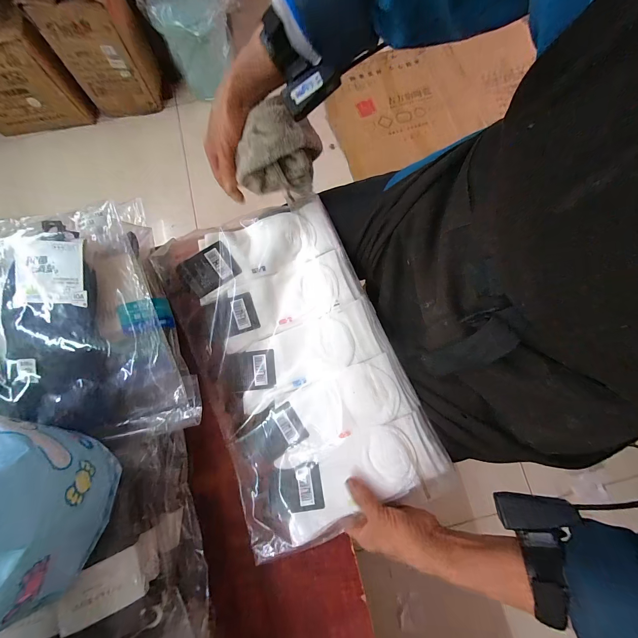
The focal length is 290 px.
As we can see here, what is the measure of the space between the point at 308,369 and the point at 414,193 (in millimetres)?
275

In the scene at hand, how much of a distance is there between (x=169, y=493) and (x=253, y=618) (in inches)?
7.69

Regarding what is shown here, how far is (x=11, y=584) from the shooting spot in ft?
0.678

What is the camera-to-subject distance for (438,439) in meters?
0.379

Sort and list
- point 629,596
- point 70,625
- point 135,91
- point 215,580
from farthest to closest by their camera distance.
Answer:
point 135,91, point 215,580, point 70,625, point 629,596

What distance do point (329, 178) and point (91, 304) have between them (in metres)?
0.996

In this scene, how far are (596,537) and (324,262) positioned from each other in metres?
0.412

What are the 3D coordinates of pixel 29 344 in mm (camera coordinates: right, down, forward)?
(-325, 28, 329)

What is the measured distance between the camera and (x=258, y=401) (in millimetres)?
409

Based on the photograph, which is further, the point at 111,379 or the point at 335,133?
the point at 335,133

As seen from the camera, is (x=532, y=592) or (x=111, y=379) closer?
(x=532, y=592)

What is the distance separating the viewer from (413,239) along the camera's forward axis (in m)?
0.380

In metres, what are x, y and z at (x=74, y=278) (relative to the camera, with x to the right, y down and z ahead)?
(-0.277, -0.046, 0.333)

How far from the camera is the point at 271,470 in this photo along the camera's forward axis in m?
0.391

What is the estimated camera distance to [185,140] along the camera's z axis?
114.2 cm

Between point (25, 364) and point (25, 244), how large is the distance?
13.3cm

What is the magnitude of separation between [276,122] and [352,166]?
0.867 meters

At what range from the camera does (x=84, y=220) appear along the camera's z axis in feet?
1.099

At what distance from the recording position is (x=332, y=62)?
33.0 cm

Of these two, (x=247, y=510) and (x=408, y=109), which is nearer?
(x=247, y=510)

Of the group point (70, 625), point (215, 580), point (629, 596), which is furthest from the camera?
point (215, 580)

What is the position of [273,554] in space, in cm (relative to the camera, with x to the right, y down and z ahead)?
(-5.6, 28.7, 35.8)

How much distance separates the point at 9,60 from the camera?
3.075 ft
